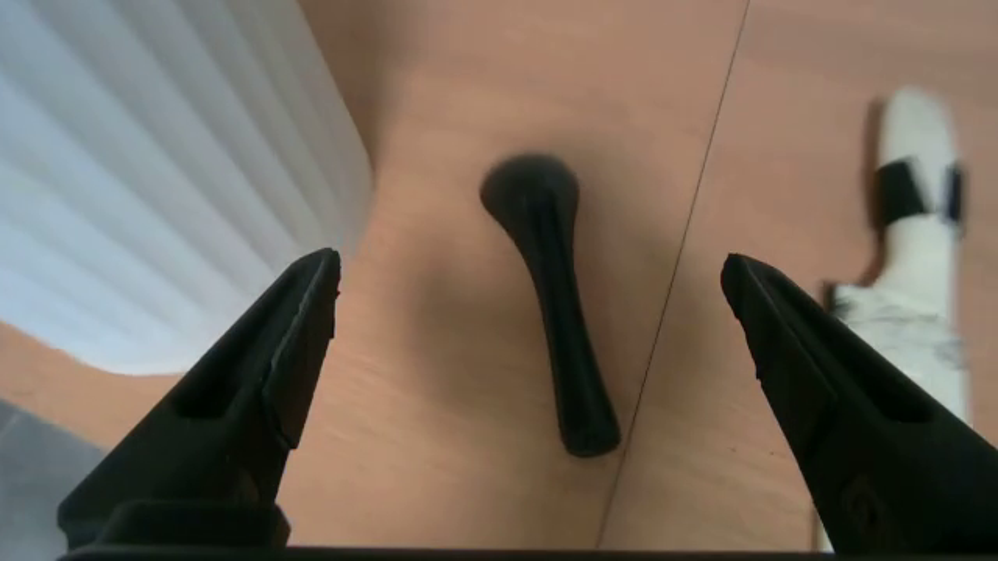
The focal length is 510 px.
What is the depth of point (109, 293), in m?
0.16
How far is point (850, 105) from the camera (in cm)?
26.6
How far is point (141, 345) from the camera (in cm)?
18.7
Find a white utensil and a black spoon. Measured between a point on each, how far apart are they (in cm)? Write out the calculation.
White utensil: pixel (920, 296), depth ≈ 19.8 cm
Black spoon: pixel (554, 328), depth ≈ 19.9 cm
Difference across the image ≈ 14.4 cm
Depth difference = 19.9 − 19.8 = 0.1 cm
Total distance = √(difference across the image² + depth difference²) = √(14.4² + 0.1²) = 14.4 cm
